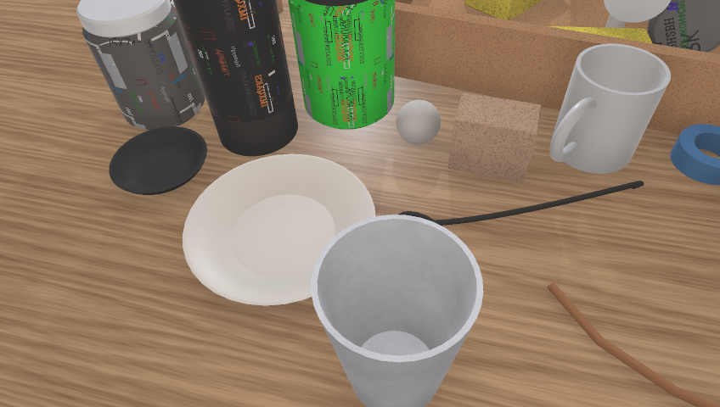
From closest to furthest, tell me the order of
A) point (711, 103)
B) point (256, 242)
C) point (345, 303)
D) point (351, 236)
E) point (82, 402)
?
point (351, 236), point (345, 303), point (82, 402), point (256, 242), point (711, 103)

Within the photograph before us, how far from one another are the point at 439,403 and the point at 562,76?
313 mm

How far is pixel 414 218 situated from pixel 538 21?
16.78 inches

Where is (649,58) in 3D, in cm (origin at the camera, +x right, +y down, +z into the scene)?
(23.1, -11.5, 40.5)

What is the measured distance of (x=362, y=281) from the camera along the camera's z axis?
298 millimetres

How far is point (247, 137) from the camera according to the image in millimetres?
449

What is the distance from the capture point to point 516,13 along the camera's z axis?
59.4 centimetres

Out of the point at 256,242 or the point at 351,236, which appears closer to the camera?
the point at 351,236

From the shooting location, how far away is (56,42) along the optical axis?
2.010ft

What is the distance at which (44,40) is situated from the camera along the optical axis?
618mm

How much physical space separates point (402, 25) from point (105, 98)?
1.042 feet

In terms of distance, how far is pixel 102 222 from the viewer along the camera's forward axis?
1.384 feet

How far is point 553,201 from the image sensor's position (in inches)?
16.14

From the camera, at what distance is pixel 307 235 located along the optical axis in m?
0.399

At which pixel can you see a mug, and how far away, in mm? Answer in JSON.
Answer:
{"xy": [607, 108], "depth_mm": 386}

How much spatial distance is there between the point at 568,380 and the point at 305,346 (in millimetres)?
170

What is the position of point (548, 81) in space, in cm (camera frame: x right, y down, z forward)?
(17.5, -11.3, 47.3)

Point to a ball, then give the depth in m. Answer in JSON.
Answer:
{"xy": [418, 122], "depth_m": 0.437}

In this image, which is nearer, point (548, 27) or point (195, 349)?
point (195, 349)
